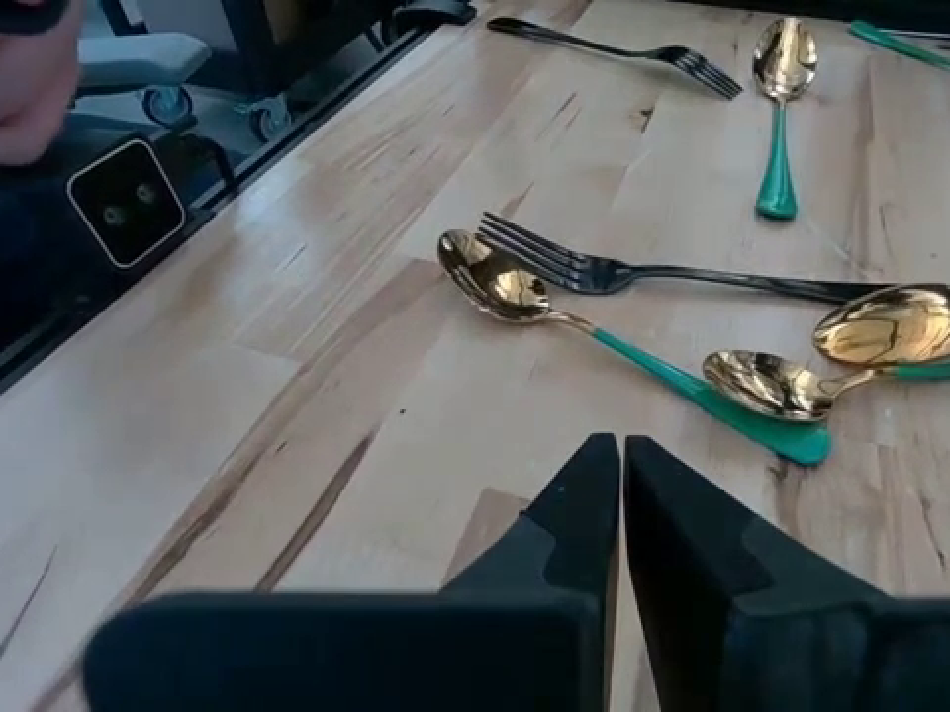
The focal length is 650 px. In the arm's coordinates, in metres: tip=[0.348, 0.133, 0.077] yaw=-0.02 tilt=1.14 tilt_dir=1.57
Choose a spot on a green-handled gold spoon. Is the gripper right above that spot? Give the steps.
Green-handled gold spoon: pixel (507, 293)
Going straight down, the gripper lands at: (611, 661)
Gap right in the picture ≈ -0.037 m
Gap up in the picture ≈ 0.139 m
Picture right, in the arm's axes = (cos(yaw), sin(yaw)) = (cos(-0.02), sin(-0.02)) = (1.000, -0.020)
Picture up, in the arm's axes = (-sin(yaw), cos(yaw)) = (0.020, 1.000)
Move = gap right × picture right + gap up × picture up = -0.037 × (1.000, -0.020) + 0.139 × (0.020, 1.000) = (-0.034, 0.140) m
New position = tip + move = (0.348, 0.133) + (-0.034, 0.140) = (0.314, 0.273) m
Length of the move = √((-0.034)² + 0.140²) = 0.144 m
Lined up (within 0.02 m)? 0.144 ≥ 0.02, so no
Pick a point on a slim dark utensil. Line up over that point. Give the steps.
Slim dark utensil: pixel (677, 56)
Going straight down, the gripper lands at: (611, 661)
Gap right in the picture ≈ 0.061 m
Gap up in the picture ≈ 0.385 m
Picture right, in the arm's axes = (cos(yaw), sin(yaw)) = (cos(-0.02), sin(-0.02)) = (1.000, -0.020)
Picture up, in the arm's axes = (-sin(yaw), cos(yaw)) = (0.020, 1.000)
Move = gap right × picture right + gap up × picture up = 0.061 × (1.000, -0.020) + 0.385 × (0.020, 1.000) = (0.069, 0.384) m
New position = tip + move = (0.348, 0.133) + (0.069, 0.384) = (0.417, 0.517) m
Length of the move = √(0.069² + 0.384²) = 0.390 m
Lined up already (within 0.02 m)? 0.390 ≥ 0.02, so no
